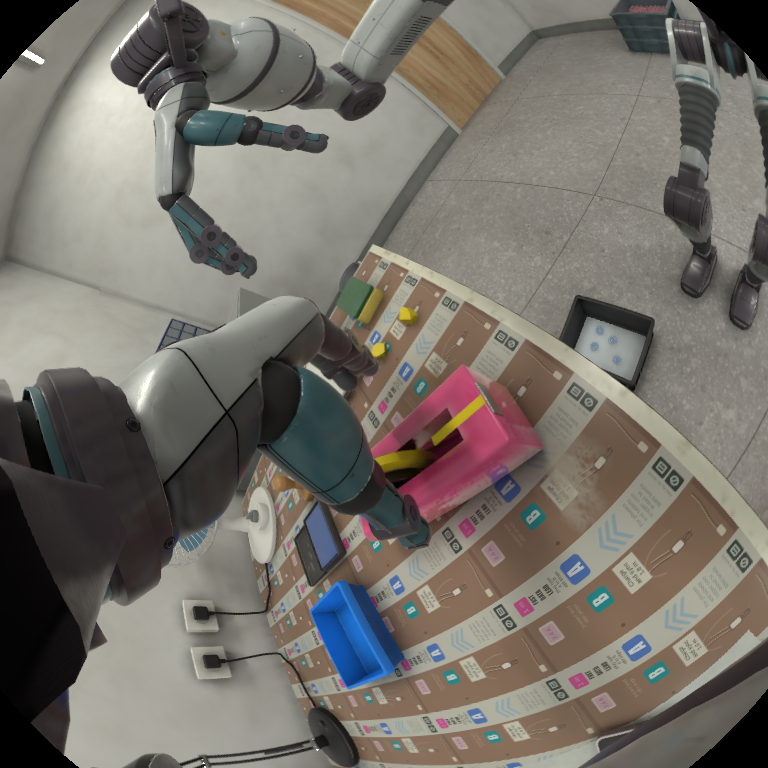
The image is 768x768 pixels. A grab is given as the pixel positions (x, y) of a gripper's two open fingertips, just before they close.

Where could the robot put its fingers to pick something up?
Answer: [[395, 324], [426, 308]]

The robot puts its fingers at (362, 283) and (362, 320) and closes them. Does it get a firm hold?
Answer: No

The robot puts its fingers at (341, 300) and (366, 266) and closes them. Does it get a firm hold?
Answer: No

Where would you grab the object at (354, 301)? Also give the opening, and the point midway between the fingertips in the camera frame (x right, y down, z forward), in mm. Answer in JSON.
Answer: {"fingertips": [[351, 321], [374, 280]], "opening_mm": 86, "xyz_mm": [-39, -152, 529]}

